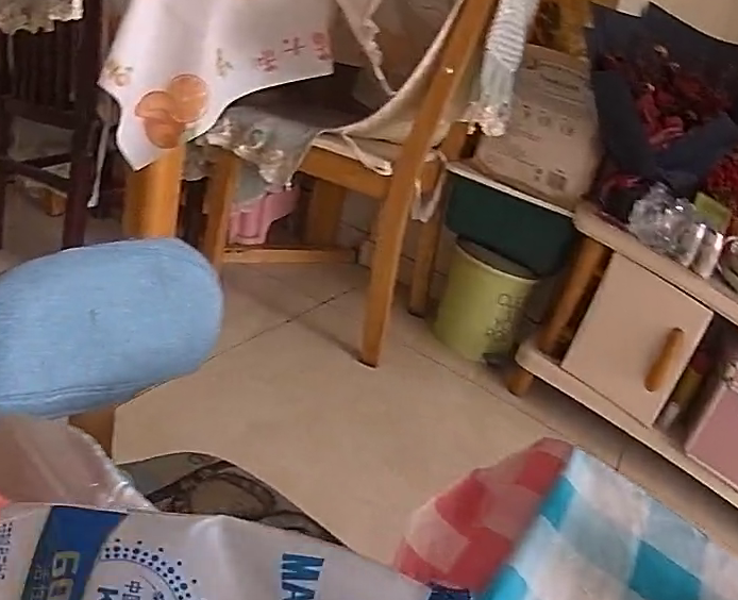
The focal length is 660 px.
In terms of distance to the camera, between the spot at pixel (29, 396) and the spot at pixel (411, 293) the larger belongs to the spot at pixel (411, 293).
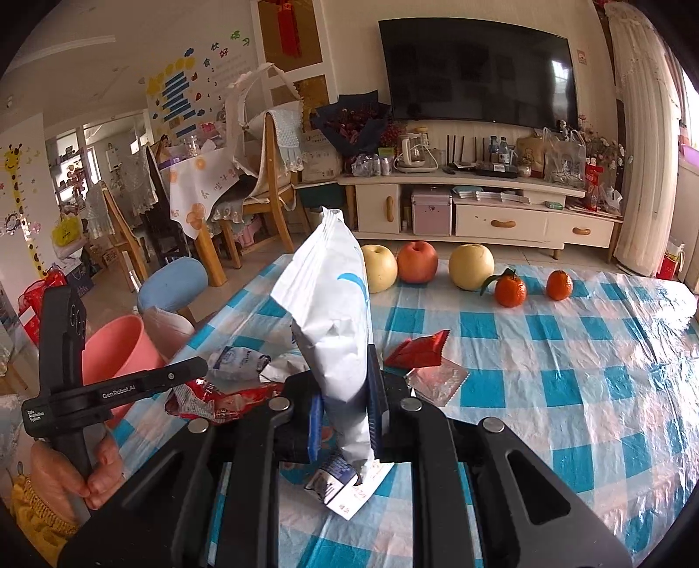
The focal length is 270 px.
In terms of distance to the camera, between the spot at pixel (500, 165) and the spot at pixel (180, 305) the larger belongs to the spot at pixel (500, 165).
